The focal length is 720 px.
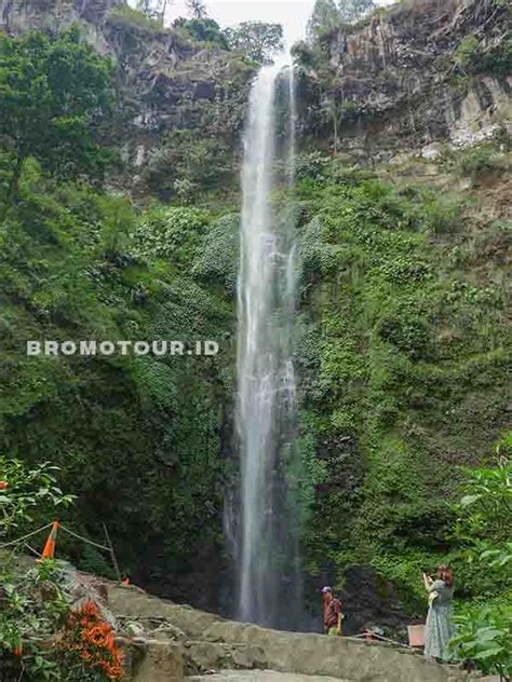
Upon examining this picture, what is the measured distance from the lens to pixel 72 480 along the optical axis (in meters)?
11.2

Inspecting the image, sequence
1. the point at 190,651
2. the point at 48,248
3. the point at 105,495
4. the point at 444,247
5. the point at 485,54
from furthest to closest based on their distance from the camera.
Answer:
the point at 485,54 > the point at 444,247 > the point at 48,248 > the point at 105,495 > the point at 190,651

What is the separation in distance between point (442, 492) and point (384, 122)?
14.4m

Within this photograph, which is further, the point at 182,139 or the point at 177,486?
the point at 182,139

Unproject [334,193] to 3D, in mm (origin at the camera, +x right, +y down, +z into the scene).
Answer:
(2147, -4042, 19844)

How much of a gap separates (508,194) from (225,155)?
9394 millimetres

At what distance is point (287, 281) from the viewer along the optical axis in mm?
17688

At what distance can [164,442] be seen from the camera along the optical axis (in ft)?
43.5

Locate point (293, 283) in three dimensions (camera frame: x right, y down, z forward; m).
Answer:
(0.90, -1.40, 17.52)

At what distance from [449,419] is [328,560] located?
3.46 metres

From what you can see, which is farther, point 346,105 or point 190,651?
point 346,105

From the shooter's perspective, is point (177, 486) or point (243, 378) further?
point (243, 378)

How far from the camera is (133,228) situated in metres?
17.7

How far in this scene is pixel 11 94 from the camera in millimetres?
13461

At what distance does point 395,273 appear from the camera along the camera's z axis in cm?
1647

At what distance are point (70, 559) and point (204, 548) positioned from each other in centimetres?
315

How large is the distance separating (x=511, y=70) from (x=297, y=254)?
30.0 ft

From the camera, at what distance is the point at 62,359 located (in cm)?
1201

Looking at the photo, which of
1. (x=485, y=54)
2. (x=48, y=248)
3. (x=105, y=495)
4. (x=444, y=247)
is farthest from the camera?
(x=485, y=54)

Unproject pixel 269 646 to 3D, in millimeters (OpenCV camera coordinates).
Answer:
(142, 3215, 7598)

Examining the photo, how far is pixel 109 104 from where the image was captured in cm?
1595

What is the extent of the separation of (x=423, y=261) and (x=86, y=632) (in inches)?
540

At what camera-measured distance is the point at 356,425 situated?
1409 centimetres
